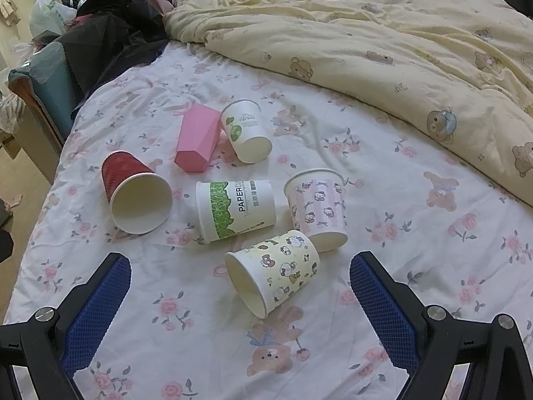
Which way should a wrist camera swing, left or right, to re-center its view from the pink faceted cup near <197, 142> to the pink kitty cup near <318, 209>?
Right
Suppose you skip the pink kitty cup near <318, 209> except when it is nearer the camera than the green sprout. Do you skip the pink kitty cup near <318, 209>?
No
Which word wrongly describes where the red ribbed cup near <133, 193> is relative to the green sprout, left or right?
Right
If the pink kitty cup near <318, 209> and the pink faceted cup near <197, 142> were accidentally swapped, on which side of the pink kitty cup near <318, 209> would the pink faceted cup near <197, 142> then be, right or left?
Right
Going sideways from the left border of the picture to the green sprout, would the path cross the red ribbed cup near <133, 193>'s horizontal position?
Yes
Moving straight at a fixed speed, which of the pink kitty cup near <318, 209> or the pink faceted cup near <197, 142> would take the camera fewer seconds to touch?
The pink kitty cup
